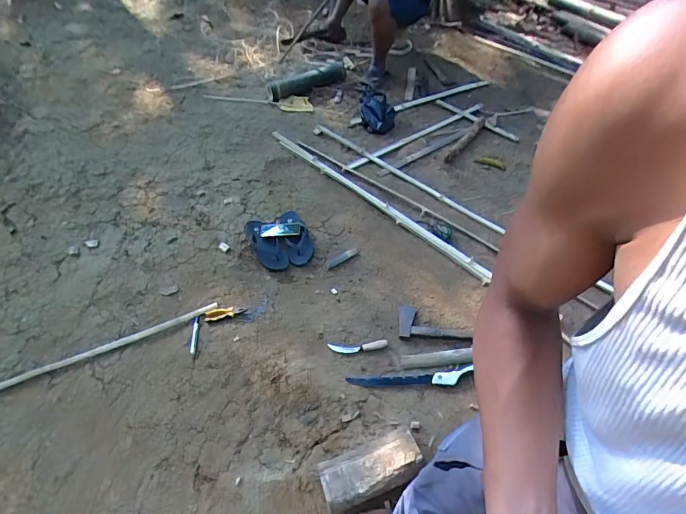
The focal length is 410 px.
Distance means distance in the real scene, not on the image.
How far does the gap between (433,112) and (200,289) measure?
147.3 cm

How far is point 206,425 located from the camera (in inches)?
52.55

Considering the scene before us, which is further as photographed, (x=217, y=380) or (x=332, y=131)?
(x=332, y=131)

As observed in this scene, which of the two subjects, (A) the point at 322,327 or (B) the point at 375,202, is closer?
(A) the point at 322,327

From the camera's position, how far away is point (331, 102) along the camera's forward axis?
2.254m

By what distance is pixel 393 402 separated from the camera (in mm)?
1331

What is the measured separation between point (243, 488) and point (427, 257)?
1010 mm

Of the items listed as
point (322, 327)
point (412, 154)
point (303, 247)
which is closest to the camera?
point (322, 327)

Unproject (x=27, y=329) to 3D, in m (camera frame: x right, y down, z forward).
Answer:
(-1.234, 0.285, 1.613)

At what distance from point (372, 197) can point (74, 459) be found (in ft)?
4.694

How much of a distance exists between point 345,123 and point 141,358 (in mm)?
1468

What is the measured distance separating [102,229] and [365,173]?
1244 millimetres

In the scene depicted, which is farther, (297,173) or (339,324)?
(297,173)

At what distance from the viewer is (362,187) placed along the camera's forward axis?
6.191 feet

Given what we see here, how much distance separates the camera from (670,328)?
8.41 inches

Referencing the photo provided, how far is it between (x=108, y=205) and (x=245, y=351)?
44.43 inches

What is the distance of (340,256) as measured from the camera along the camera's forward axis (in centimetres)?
166.4

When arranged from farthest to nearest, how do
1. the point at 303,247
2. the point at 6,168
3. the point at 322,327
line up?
the point at 6,168 > the point at 303,247 > the point at 322,327

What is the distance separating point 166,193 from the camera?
2.030m

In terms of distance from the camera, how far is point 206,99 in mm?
2575

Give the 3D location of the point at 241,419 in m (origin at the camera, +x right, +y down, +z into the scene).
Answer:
(-0.328, 0.528, 1.337)

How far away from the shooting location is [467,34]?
251.2cm

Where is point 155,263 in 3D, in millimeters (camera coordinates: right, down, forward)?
(-793, 26, 1744)
